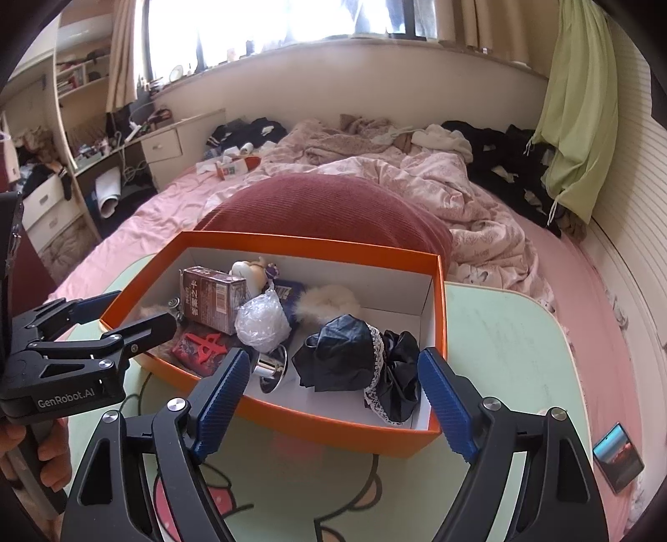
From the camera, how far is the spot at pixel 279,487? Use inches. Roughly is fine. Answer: 5 in
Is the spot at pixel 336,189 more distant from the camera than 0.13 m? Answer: yes
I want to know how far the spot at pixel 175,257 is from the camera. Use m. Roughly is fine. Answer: 0.22 m
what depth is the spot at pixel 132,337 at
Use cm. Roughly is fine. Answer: 11 cm
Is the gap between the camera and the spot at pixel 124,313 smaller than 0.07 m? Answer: no
